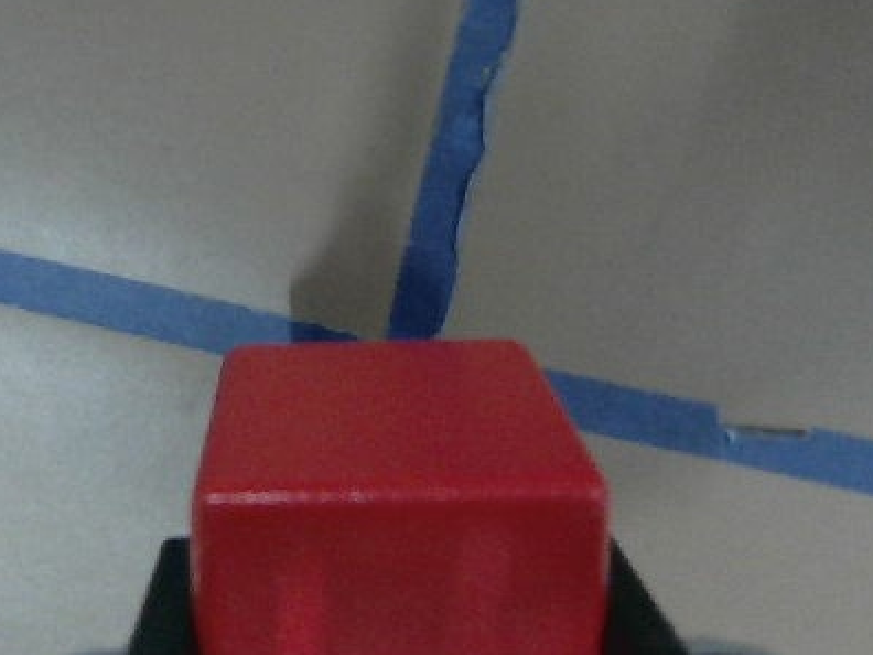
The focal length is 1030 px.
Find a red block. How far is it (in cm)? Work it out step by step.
Pixel: (400, 512)
Opposite edges: (192, 545), (607, 545)
Span in the image = 607 - 192 = 415 px
Physical span ≈ 5.0 cm
Distance = focal length · physical span / span in the image = 1030 · 5.0 / 415 = 12.4 cm
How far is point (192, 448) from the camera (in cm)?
18.8
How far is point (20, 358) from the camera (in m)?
0.19
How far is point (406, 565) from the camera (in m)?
0.12
